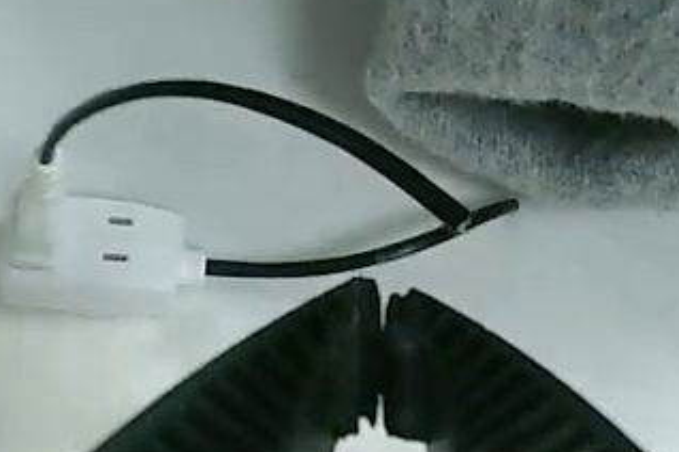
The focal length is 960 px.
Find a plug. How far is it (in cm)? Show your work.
Pixel: (80, 254)
Edge pixels: (8, 234), (185, 284)
Span in pixels = √((185 − 8)² + (284 − 234)²) = 184 px
Actual span ≈ 5.1 cm
Distance = focal length × actual span / span in pixels = 960 × 5.1 / 184 = 26.6 cm
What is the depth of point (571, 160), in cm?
30.8
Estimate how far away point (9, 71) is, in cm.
31.4
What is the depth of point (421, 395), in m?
0.114
